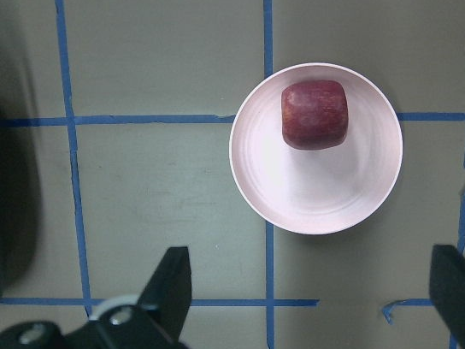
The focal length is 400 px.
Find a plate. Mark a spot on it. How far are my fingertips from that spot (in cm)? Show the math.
Where the fingertips would meet: at (309, 256), depth ≈ 15.9 cm
Plate: at (314, 192), depth ≈ 48.4 cm
Forward = object depth - fingertip depth = 48.4 - 15.9 = 32.5 cm
Right of the fingertips ≈ 2.9 cm
Down from the fingertips ≈ 0.2 cm
Total distance = √(forward² + right² + down²) = √(32.5² + 2.9² + 0.2²) = 32.6 cm
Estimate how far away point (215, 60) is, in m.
0.465
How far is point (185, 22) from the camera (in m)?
0.458
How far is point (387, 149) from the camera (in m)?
0.463
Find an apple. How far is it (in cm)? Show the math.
Pixel: (314, 105)
Opposite edges: (313, 81), (316, 149)
Size in pixels = √((316 - 313)² + (149 - 81)²) = 68 px
Physical size ≈ 7.0 cm
Depth = focal length · physical size / size in pixels = 400 · 7.0 / 68 = 41.2 cm
